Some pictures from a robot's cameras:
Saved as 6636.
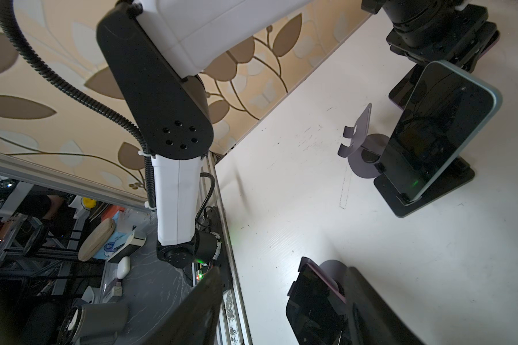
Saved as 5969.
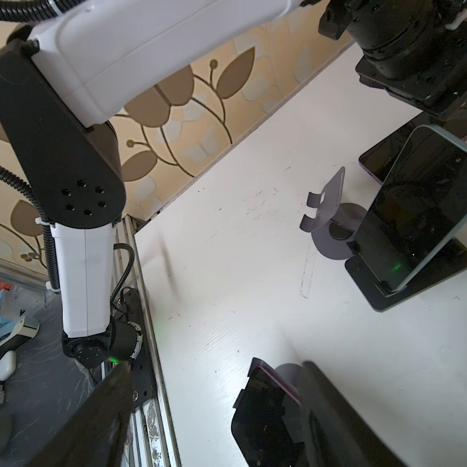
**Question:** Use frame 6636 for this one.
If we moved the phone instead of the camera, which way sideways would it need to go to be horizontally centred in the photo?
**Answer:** left

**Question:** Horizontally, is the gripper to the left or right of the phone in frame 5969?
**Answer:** left

